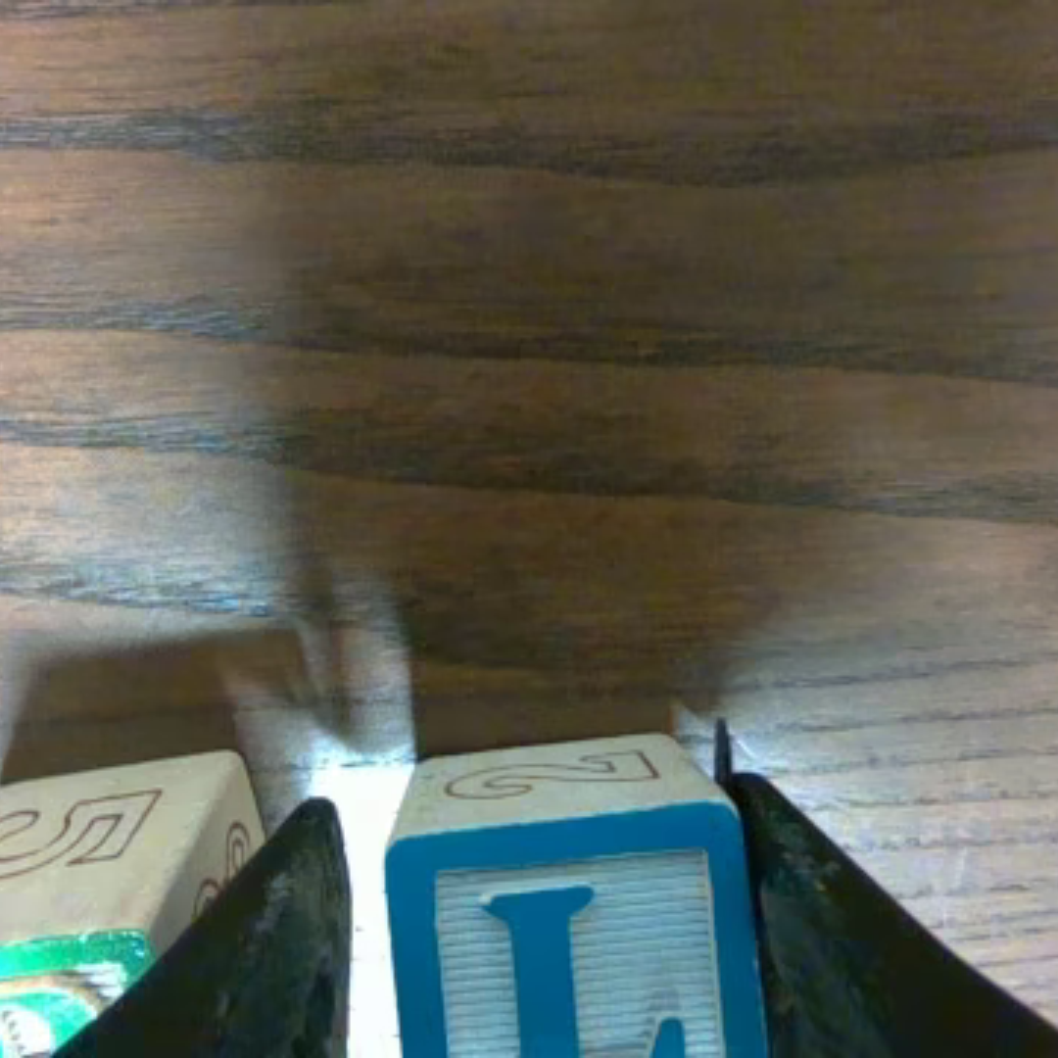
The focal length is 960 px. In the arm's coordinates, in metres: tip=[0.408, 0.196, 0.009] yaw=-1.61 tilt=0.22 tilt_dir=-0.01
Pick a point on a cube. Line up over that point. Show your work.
Cube: at (562, 868)
Where the gripper would land: (508, 873)
Offset right in the image ≈ 0.005 m
Offset up in the image ≈ 0.008 m
Image right, in the arm's axes = (cos(yaw), sin(yaw)) = (cos(-1.61), sin(-1.61)) = (-0.039, -0.999)
Image up, in the arm's axes = (-sin(yaw), cos(yaw)) = (0.999, -0.039)
Move = offset right × image right + offset up × image up = 0.005 × (-0.039, -0.999) + 0.008 × (0.999, -0.039) = (0.008, -0.005) m
Target = tip + move = (0.408, 0.196) + (0.008, -0.005) = (0.416, 0.191) m
Distance to move = √(0.008² + (-0.005)²) = 0.009 m
Lined up to begin with (within 0.02 m)? 0.009 < 0.02, so yes
